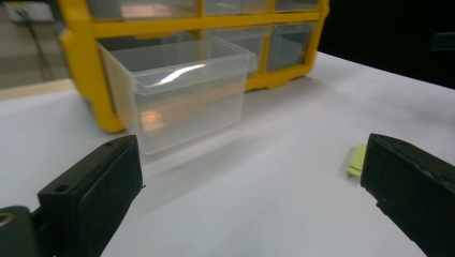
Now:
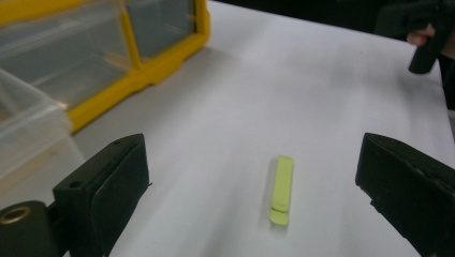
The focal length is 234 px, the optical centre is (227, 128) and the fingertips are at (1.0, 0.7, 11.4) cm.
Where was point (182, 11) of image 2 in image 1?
[297, 48]
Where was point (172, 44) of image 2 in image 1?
[285, 67]
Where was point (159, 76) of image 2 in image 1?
[273, 84]
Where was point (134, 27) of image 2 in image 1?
[269, 47]
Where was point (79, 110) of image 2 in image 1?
[218, 89]
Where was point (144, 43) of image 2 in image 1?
[271, 61]
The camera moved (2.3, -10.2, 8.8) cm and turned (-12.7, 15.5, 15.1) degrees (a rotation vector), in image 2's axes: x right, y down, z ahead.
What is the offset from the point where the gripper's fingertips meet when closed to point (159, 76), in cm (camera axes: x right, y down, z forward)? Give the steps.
Same point in image 1: (273, 84)
Lens distortion: small
Without the rotation = (273, 84) rotated by (12.7, -15.5, -15.1) degrees = (190, 25)
Disparity in y = 25 − 76 = -51 px
Pixels from centre = 25 − 128 = -103 px
Depth = (focal length × move down − pixels from centre × move ahead) / disparity = (234 × (-10.2) − (-103) × 8.8) / (-51) = (-2386.8 − (-906.4)) / (-51) = -1480.4 / (-51) = 29.0 cm
Right of the camera = (x − centre x) × depth / focal length = (159 − 227) × 29.0 / 234 = -8.4 cm
Down from the camera = (y − centre y) × depth / focal length = (76 − 128) × 29.0 / 234 = -6.4 cm
From the fingertips = (right, down, depth) − fingertips = (-8.4, -6.4, 29.0) − (1.0, 0.7, 11.4) = (-9.4, -7.1, 17.6) cm
Would the fingertips close on that exact spot? no
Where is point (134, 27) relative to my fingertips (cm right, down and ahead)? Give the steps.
Same point in image 1: (269, 47)
Lens distortion: small
Without the rotation = (269, 47) rotated by (12.7, -15.5, -15.1) degrees = (174, -17)
Disparity in y = -17 − 27 = -44 px
Pixels from centre = -17 − 128 = -145 px
Depth = (focal length × move down − pixels from centre × move ahead) / disparity = (234 × (-10.2) − (-145) × 8.8) / (-44) = (-2386.8 − (-1276)) / (-44) = -1110.8 / (-44) = 25.2 cm
Right of the camera ≈ -10.1 cm
Down from the camera ≈ -11.1 cm
From the fingertips = (right, down, depth) − fingertips = (-10.1, -11.1, 25.2) − (1.0, 0.7, 11.4) = (-11.1, -11.8, 13.8) cm
Would the fingertips close on that exact spot? no
